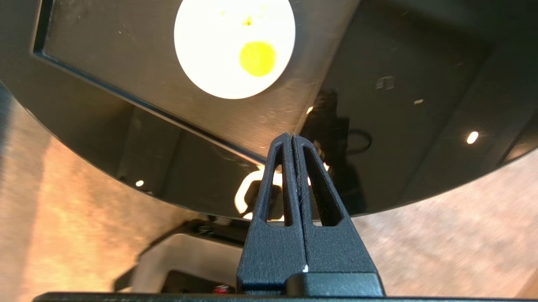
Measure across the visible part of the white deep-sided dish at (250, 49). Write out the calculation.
True span ≈ 12.2 cm
Edges: (175, 49), (292, 49)
Span in pixels = 292 − 175 = 117 px
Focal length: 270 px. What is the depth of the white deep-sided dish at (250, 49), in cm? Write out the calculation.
Depth = focal length × true span / span in pixels = 270 × 12.2 / 117 = 28.2 cm
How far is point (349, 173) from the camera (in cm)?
30.3
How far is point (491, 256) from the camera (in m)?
0.691
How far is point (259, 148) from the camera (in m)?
0.316
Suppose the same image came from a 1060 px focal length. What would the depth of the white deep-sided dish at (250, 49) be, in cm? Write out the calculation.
Depth = focal length × true span / span in pixels = 1060 × 12.2 / 117 = 110.5 cm
